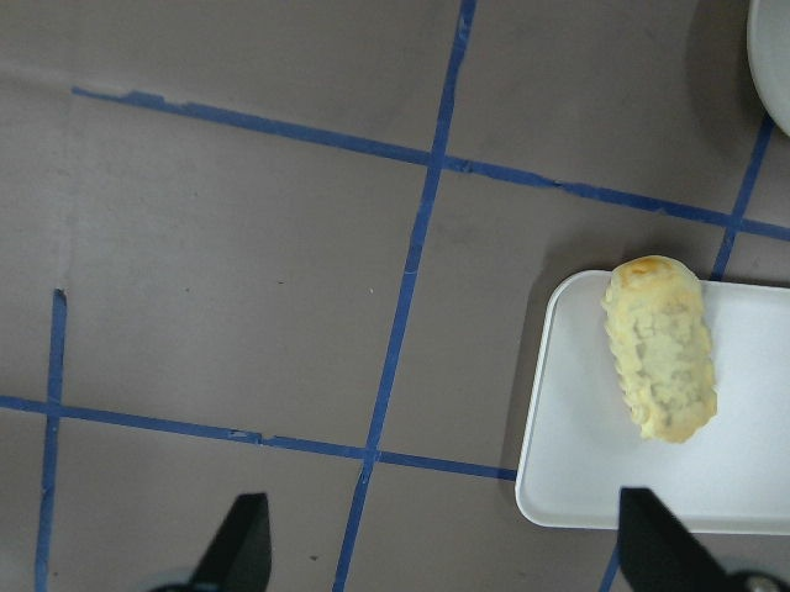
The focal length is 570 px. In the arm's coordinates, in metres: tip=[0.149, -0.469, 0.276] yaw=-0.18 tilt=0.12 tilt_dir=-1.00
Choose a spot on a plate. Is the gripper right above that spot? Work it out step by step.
Plate: pixel (722, 480)
Where the gripper would land: (384, 302)
Gap right in the picture ≈ 0.285 m
Gap up in the picture ≈ -0.170 m
Picture right, in the arm's axes = (cos(yaw), sin(yaw)) = (cos(-0.18), sin(-0.18)) = (0.984, -0.179)
Picture up, in the arm's axes = (-sin(yaw), cos(yaw)) = (0.179, 0.984)
Move = gap right × picture right + gap up × picture up = 0.285 × (0.984, -0.179) + (-0.170) × (0.179, 0.984) = (0.250, -0.218) m
Target = tip + move = (0.149, -0.469) + (0.250, -0.218) = (0.399, -0.687) m
Distance to move = √(0.250² + (-0.218)²) = 0.332 m
Lined up (within 0.02 m)? 0.332 ≥ 0.02, so no
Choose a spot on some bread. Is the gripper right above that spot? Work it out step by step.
Bread: pixel (659, 338)
Where the gripper would land: (384, 302)
Gap right in the picture ≈ 0.189 m
Gap up in the picture ≈ -0.024 m
Picture right, in the arm's axes = (cos(yaw), sin(yaw)) = (cos(-0.18), sin(-0.18)) = (0.984, -0.179)
Picture up, in the arm's axes = (-sin(yaw), cos(yaw)) = (0.179, 0.984)
Move = gap right × picture right + gap up × picture up = 0.189 × (0.984, -0.179) + (-0.024) × (0.179, 0.984) = (0.182, -0.057) m
Target = tip + move = (0.149, -0.469) + (0.182, -0.057) = (0.331, -0.526) m
Distance to move = √(0.182² + (-0.057)²) = 0.191 m
Lined up (within 0.02 m)? 0.191 ≥ 0.02, so no
